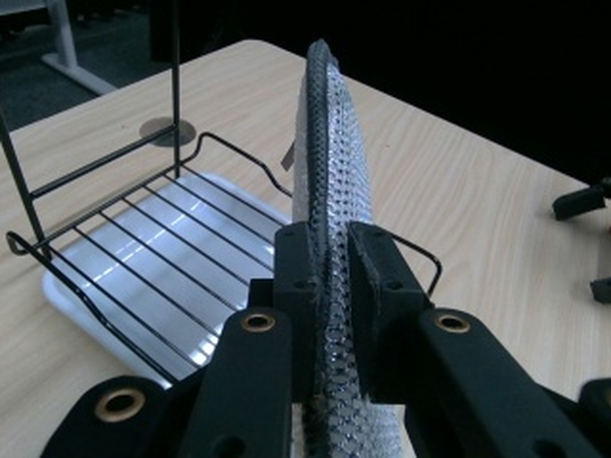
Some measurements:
The white tray near (x=126, y=249) is less than 10 cm from camera, true? True or false? It may not be in the frame, in which case answer "none". false
